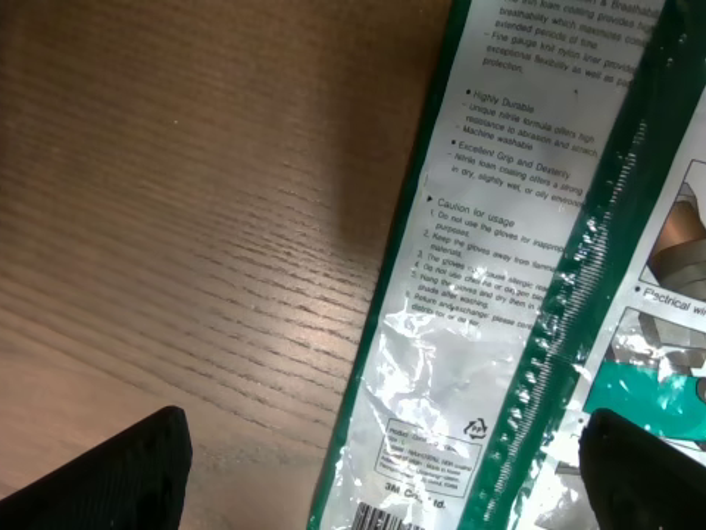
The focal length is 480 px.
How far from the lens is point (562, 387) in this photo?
0.506 ft

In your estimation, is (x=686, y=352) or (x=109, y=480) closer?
(x=109, y=480)

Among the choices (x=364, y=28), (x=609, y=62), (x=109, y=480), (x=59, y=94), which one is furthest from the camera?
(x=59, y=94)

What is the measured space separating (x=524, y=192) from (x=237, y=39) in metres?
0.10

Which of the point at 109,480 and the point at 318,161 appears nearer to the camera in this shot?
the point at 109,480

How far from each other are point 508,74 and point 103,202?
0.14 metres

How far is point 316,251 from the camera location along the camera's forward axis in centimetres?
16.9

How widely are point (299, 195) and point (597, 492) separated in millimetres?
122

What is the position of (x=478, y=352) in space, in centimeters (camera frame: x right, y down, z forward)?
(4.2, 2.9, 15.7)

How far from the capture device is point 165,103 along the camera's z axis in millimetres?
165

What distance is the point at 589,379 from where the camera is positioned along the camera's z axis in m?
0.15

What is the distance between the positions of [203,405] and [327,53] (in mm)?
137

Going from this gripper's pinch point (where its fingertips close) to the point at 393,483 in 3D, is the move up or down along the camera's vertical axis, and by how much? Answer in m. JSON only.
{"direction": "down", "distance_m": 0.045}

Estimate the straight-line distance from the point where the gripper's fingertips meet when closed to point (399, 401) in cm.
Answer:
7.3

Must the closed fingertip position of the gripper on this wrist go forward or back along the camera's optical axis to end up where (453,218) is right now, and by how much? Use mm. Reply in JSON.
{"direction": "forward", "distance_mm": 53}

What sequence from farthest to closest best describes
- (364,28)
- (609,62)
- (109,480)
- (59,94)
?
(59,94)
(364,28)
(609,62)
(109,480)

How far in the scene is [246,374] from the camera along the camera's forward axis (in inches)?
7.24

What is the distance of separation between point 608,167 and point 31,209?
0.20m

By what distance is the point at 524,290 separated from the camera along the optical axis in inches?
5.88

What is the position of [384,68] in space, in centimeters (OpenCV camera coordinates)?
(1.0, -6.3, 15.2)

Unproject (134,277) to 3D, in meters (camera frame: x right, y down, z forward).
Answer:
(-0.081, 0.005, 0.182)

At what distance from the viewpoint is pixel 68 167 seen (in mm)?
176

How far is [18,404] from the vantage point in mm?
203

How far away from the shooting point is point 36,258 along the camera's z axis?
0.611 ft

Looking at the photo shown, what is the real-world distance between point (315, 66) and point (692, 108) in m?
0.11

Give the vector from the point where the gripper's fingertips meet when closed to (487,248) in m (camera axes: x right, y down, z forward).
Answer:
(0.037, -0.039, 0.053)
